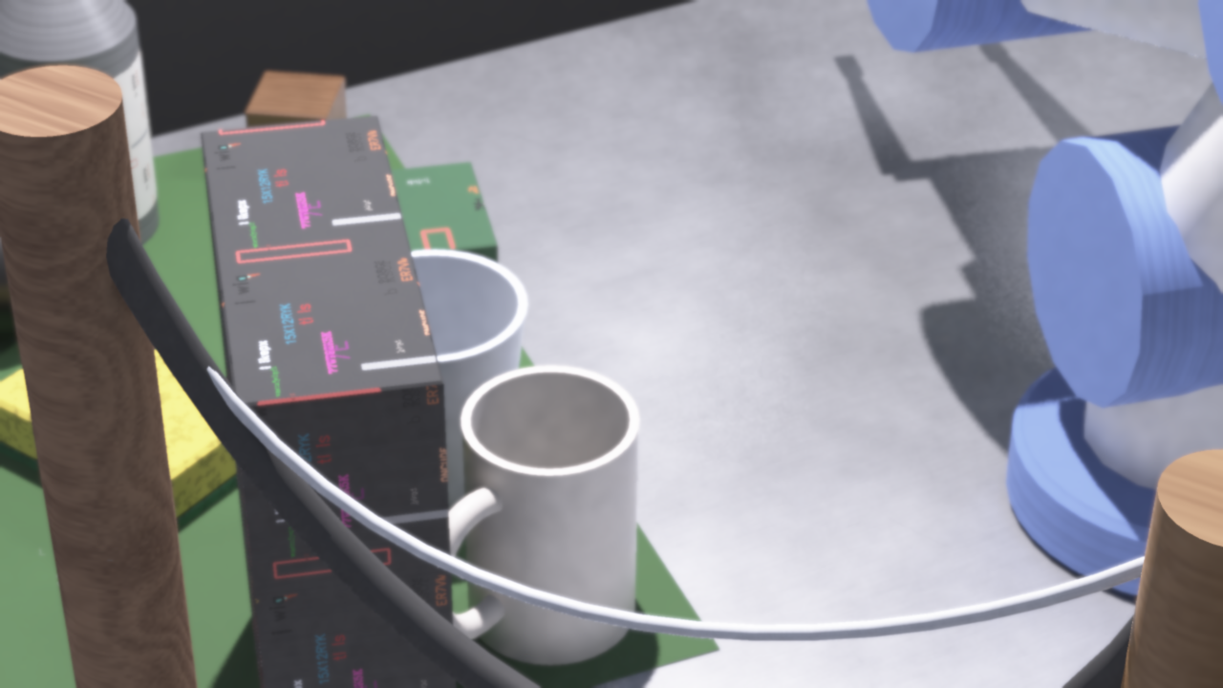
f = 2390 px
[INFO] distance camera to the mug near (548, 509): 34.2 inches
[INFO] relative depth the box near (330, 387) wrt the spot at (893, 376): -14.8 inches
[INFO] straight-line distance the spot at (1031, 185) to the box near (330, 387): 23.3 inches
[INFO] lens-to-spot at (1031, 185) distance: 47.2 inches
